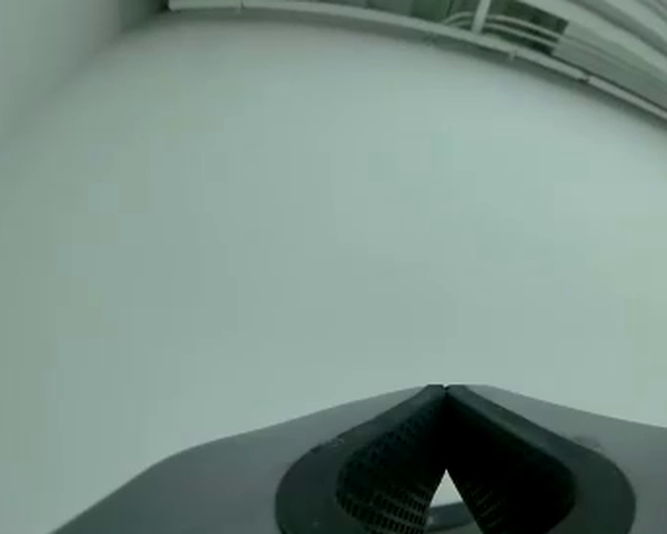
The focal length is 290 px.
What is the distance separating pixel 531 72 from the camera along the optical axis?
0.96 m

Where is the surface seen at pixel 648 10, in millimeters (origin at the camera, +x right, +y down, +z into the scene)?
(1267, -1161, 499)

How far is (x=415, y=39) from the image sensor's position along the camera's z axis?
1.00m

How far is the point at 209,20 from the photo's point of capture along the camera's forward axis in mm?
1034

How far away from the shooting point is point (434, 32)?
0.92 m

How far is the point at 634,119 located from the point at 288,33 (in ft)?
5.58

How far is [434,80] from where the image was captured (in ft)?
2.69

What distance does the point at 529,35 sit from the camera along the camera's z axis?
34.29 inches

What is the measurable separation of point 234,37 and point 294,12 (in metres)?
0.30

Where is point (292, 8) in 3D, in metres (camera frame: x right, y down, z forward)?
(-0.232, -0.986, 0.947)

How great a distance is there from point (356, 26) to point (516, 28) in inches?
28.03

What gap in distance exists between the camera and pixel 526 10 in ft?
3.01

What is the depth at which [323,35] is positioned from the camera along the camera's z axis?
96.2cm

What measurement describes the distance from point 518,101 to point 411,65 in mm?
410

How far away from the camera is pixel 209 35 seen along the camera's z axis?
94.3cm

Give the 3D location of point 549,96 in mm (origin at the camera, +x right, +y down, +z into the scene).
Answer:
(832, -711, 851)
